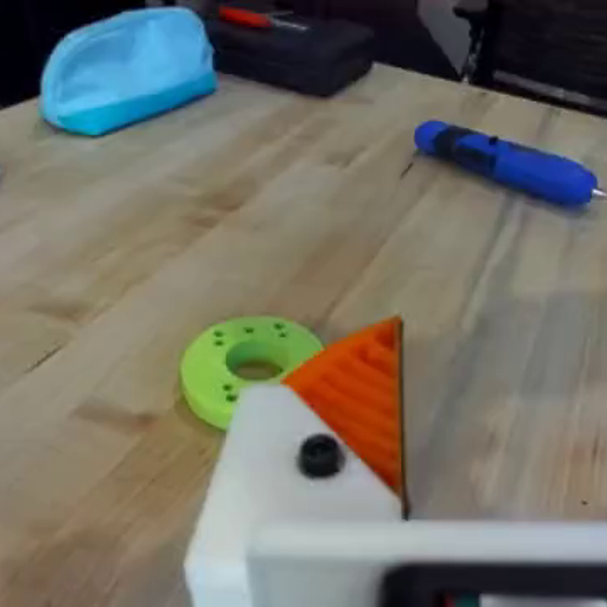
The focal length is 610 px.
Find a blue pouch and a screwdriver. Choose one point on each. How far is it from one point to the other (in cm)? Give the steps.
Blue pouch: pixel (128, 68), depth ≈ 64.9 cm
Screwdriver: pixel (533, 171), depth ≈ 62.3 cm
Difference across the image ≈ 43.7 cm
Depth difference = 64.9 - 62.3 = 2.6 cm
Distance = √(difference across the image² + depth difference²) = √(43.7² + 2.6²) = 43.8 cm
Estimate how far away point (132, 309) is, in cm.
42.7
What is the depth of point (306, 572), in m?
0.11
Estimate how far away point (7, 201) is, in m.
0.51
